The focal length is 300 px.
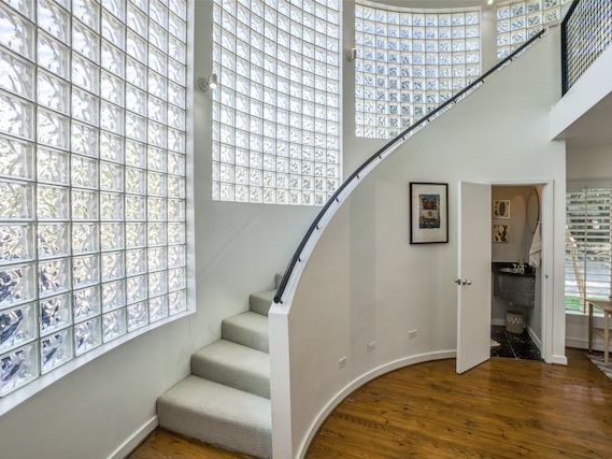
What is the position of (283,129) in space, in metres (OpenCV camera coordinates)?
(-0.25, -1.14, 3.37)

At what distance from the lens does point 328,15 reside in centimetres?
375

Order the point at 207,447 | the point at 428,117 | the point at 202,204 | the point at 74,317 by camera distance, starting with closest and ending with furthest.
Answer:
1. the point at 74,317
2. the point at 207,447
3. the point at 202,204
4. the point at 428,117

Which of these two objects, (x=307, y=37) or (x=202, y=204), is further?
(x=307, y=37)

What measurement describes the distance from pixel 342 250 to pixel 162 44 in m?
2.16

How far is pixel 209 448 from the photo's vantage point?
6.67 ft

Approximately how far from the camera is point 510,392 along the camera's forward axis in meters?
2.64

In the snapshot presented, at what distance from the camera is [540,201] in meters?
3.58

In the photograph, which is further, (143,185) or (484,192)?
(484,192)

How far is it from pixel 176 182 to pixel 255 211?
0.84 metres

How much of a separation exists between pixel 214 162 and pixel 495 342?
13.1ft

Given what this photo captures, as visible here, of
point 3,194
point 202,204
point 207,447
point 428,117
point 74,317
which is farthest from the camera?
point 428,117

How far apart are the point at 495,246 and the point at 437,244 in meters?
1.75

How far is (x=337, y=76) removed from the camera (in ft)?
12.5

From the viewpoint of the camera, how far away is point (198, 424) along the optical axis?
2.08 metres

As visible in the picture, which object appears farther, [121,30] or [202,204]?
[202,204]

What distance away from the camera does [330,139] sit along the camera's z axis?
3832 millimetres

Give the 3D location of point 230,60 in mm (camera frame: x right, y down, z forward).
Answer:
(-717, -1617, 2845)

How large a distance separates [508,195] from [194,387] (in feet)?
15.3

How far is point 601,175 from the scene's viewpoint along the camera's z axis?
344cm

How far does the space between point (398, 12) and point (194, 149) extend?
351 centimetres

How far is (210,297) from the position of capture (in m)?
2.61

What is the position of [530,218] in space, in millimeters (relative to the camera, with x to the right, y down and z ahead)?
(3151, -152, 4075)
